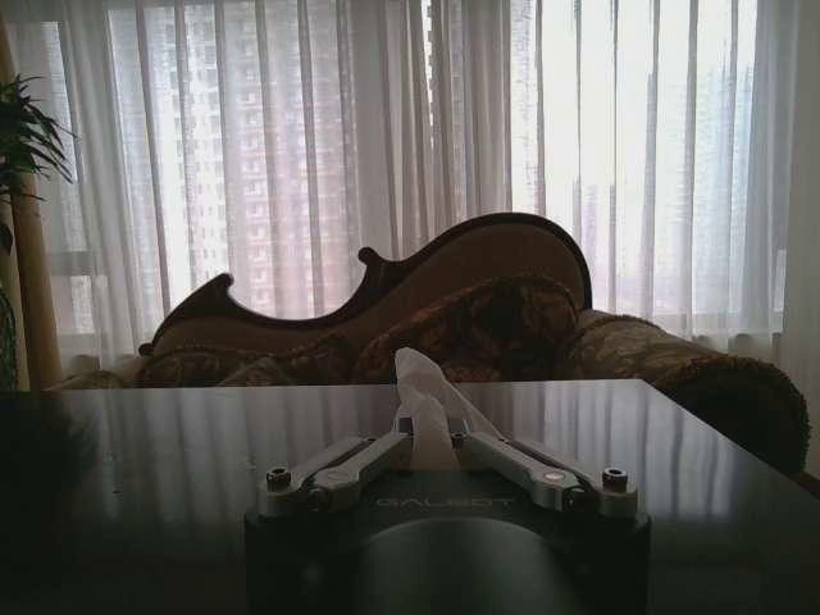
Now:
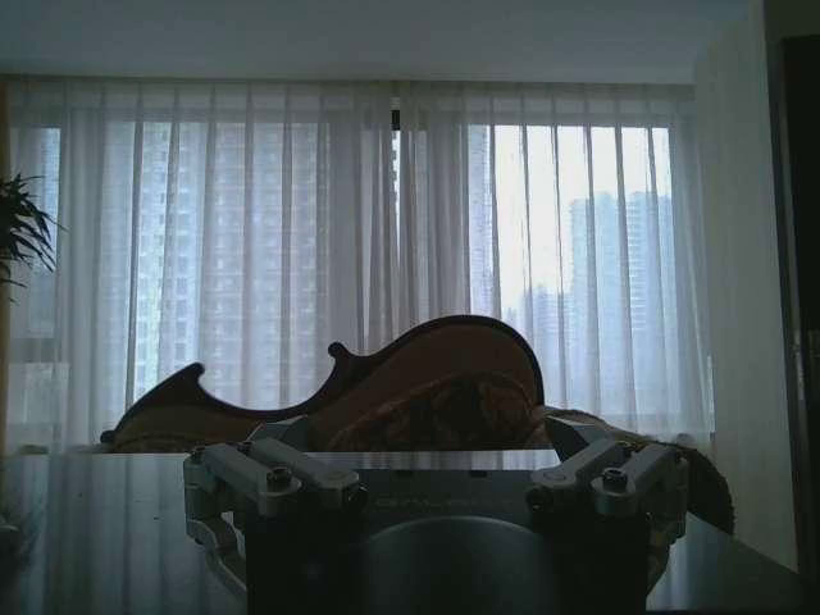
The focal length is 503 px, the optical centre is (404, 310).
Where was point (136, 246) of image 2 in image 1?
[155, 152]
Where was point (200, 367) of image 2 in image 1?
[228, 277]
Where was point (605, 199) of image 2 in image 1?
[672, 72]
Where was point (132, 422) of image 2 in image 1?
[166, 335]
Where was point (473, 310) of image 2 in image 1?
[515, 206]
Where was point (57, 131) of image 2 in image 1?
[54, 25]
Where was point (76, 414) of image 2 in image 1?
[119, 325]
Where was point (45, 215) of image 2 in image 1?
[53, 122]
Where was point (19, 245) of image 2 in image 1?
[34, 155]
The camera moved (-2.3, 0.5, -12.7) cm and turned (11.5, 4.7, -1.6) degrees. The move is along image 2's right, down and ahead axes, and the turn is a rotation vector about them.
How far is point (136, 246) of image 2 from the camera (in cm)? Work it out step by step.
Match in image 1: (155, 152)
Lens distortion: small
With the camera's turn undone = (155, 152) rotated by (-11.5, -4.7, 1.6) degrees = (117, 246)
Shift in x = 117 − 136 = -19 px
Pixels from centre = 117 − 404 = -287 px
Depth = (focal length × move right − pixels from centre × move ahead) ÷ shift = (503 × (-2.3) − (-287) × (-12.7)) ÷ (-19) = (-1156.9 − 3644.9) ÷ (-19) = -4801.8 ÷ (-19) = 252.7 cm
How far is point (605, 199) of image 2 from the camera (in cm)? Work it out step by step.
Match in image 1: (672, 72)
Lens distortion: small
With the camera's turn undone = (672, 72) rotated by (-11.5, -4.7, 1.6) degrees = (610, 199)
Shift in x = 610 − 605 = 5 px, too small to triangulate
Depth by eye ≈ 263.2 cm
